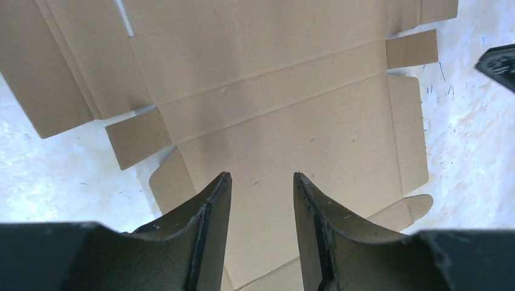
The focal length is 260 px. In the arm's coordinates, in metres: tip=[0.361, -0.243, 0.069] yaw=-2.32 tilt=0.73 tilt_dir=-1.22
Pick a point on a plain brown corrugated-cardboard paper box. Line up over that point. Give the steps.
Plain brown corrugated-cardboard paper box: at (258, 72)
Spot straight below the gripper: (234, 155)
Gap right in the picture: about 0.018 m
Gap up in the picture: about 0.061 m
Picture right, in the arm's axes = (cos(yaw), sin(yaw)) = (cos(-2.32), sin(-2.32)) = (-0.681, -0.732)
Picture up, in the arm's axes = (-sin(yaw), cos(yaw)) = (0.732, -0.681)
Move = gap right * picture right + gap up * picture up = 0.018 * (-0.681, -0.732) + 0.061 * (0.732, -0.681) = (0.032, -0.055) m
Goal = tip + move = (0.361, -0.243) + (0.032, -0.055) = (0.393, -0.298) m
Distance to move = sqrt(0.032^2 + (-0.055)^2) = 0.064 m
Lined up to begin with (within 0.02 m)? 0.064 >= 0.02, so no
